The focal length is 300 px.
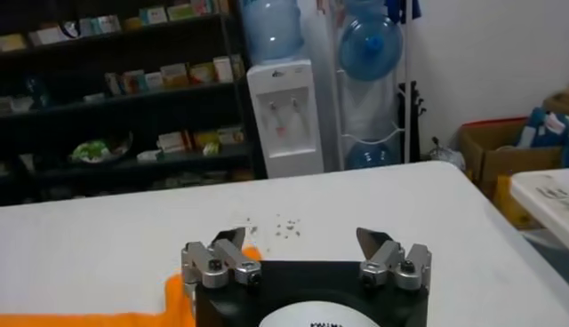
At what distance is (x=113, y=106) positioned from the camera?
70.77 inches

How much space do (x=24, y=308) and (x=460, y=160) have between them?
171.8cm

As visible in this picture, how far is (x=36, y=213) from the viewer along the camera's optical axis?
612mm

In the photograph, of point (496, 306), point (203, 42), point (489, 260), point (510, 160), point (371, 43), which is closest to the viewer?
point (496, 306)

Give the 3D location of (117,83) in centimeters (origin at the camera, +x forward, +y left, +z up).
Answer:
(169.8, 98.8, 48.1)

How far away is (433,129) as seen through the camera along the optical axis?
1.74 meters

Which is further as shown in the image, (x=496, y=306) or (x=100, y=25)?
(x=100, y=25)

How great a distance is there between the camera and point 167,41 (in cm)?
163.5

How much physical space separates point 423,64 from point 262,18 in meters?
0.90

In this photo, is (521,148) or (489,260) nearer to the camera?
(489,260)

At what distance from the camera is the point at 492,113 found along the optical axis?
5.490ft

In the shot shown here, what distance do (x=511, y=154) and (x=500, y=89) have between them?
0.43 meters

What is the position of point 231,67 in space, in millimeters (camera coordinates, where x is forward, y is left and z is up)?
(1389, 266, 467)

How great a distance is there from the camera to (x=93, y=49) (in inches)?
66.11

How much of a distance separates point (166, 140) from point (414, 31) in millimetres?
1501

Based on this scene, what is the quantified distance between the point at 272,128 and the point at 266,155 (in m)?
0.15

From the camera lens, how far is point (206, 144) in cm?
169.3

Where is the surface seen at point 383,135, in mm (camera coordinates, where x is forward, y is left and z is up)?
(1758, -572, 187)

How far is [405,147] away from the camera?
1.45 meters

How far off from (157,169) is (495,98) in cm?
200.7

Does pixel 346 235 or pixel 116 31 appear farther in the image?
pixel 116 31

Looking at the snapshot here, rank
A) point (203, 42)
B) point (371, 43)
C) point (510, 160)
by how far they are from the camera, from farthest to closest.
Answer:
point (203, 42), point (510, 160), point (371, 43)

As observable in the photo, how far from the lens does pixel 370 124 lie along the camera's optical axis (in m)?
1.75
